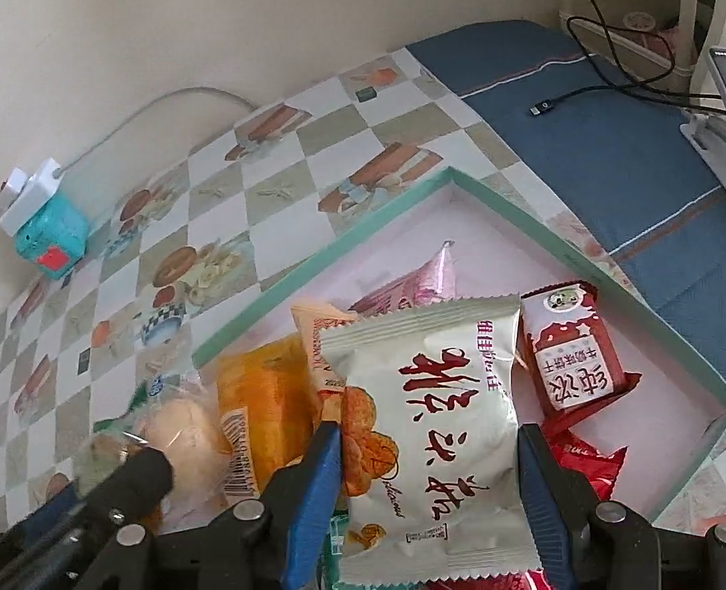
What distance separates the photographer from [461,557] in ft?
0.29

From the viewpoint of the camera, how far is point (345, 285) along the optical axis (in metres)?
0.27

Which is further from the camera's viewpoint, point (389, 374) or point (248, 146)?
point (248, 146)

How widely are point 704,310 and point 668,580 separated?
206 mm

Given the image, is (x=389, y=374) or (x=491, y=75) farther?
(x=491, y=75)

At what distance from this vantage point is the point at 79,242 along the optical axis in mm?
449

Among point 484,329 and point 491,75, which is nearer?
point 484,329

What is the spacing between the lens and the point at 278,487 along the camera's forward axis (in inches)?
3.40

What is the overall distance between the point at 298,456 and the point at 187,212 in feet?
0.99

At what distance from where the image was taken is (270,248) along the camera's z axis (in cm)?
32.2

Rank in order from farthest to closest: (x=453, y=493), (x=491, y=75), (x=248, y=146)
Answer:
1. (x=248, y=146)
2. (x=491, y=75)
3. (x=453, y=493)

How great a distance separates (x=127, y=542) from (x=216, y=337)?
0.638 feet

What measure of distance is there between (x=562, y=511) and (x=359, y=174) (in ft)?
1.00

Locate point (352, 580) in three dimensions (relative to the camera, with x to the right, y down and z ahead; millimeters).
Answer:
(-6, 85, 104)

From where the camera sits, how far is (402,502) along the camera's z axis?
96 millimetres

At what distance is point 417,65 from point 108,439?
1.445 feet

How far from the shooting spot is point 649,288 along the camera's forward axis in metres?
0.21

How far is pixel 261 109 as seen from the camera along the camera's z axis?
17.94 inches

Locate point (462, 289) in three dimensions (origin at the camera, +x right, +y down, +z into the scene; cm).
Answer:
(5.9, -0.4, 24.4)

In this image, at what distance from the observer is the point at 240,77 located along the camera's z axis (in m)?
0.44

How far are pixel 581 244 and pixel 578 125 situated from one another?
13.6 centimetres

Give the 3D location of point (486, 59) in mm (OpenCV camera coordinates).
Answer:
(126, -265, 394)

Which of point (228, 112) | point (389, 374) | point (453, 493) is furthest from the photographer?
point (228, 112)
